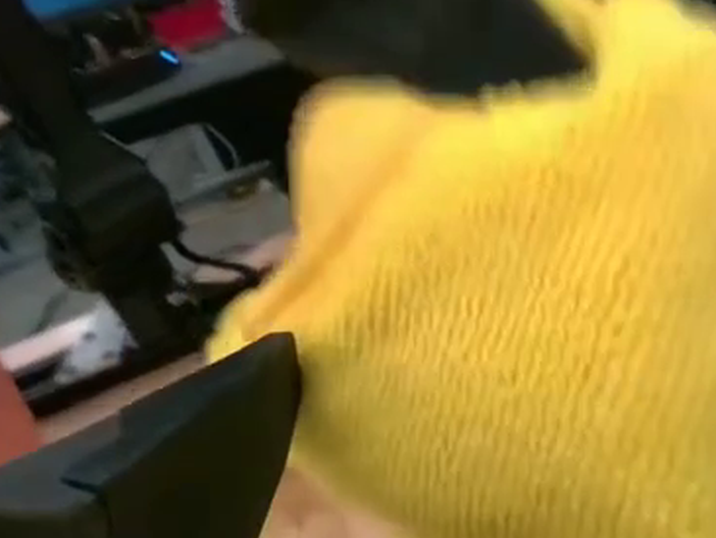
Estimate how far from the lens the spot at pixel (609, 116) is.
Approximately 8 cm.
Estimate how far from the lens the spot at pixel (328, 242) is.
Approximately 11 cm.
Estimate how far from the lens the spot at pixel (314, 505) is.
Approximately 34 cm.
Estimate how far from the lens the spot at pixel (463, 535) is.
Approximately 9 cm.
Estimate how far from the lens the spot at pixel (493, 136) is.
Approximately 9 cm.
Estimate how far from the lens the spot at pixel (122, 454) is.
Approximately 7 cm.
